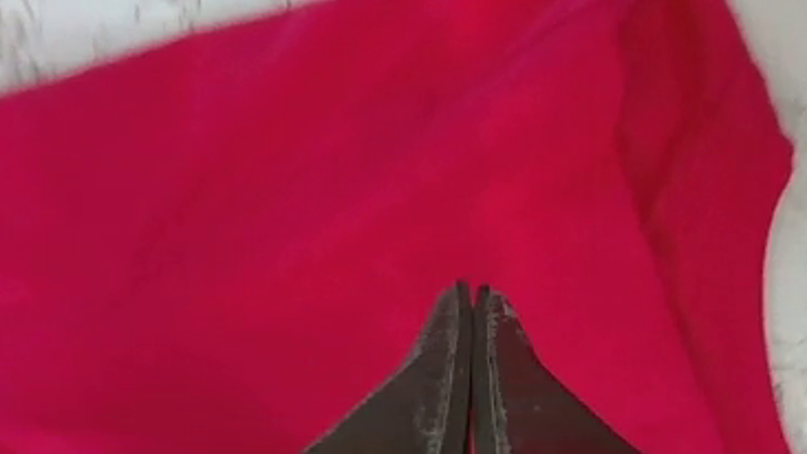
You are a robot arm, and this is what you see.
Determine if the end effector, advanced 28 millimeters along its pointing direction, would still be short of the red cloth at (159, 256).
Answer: Yep
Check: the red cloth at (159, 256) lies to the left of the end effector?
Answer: Yep
